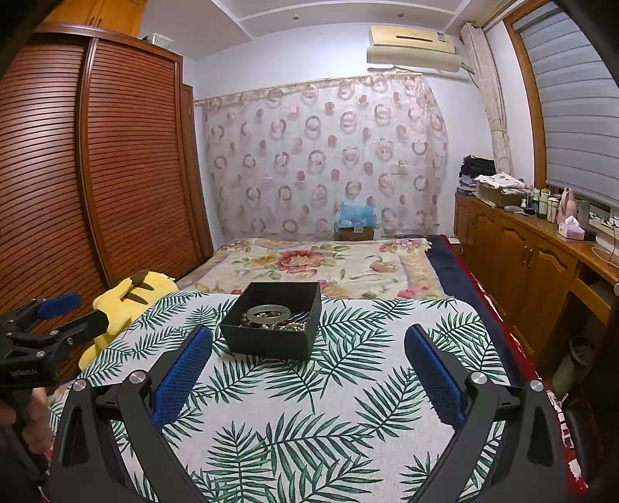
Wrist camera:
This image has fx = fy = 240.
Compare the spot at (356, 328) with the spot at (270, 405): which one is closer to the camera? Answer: The spot at (270, 405)
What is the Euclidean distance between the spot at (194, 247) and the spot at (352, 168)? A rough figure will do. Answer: 147 centimetres
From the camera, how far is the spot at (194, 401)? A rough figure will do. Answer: 25 centimetres
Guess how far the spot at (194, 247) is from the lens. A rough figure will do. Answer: 139 centimetres
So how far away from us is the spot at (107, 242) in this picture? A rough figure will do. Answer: 73 centimetres
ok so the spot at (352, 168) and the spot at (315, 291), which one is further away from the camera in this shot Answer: The spot at (352, 168)
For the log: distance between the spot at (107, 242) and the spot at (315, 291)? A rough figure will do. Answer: 93 centimetres
